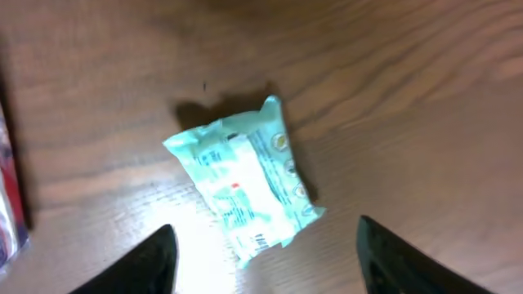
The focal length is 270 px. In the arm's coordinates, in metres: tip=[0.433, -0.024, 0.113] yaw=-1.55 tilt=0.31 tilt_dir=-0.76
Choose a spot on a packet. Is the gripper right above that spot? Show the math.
Packet: at (233, 153)
Spot straight below the gripper: (231, 171)
Offset right in the picture ≈ 0.001 m
Offset up in the picture ≈ 0.012 m
Picture right, in the arm's axes = (cos(yaw), sin(yaw)) = (cos(-1.55), sin(-1.55)) = (0.021, -1.000)
Picture up, in the arm's axes = (-sin(yaw), cos(yaw)) = (1.000, 0.021)
Move = offset right × picture right + offset up × picture up = 0.001 × (0.021, -1.000) + 0.012 × (1.000, 0.021) = (0.012, -0.001) m
New position = tip + move = (0.433, -0.024) + (0.012, -0.001) = (0.445, -0.025) m
Distance to move = √(0.012² + (-0.001)²) = 0.012 m
Lined up (within 0.02 m)? 0.012 < 0.02, so yes
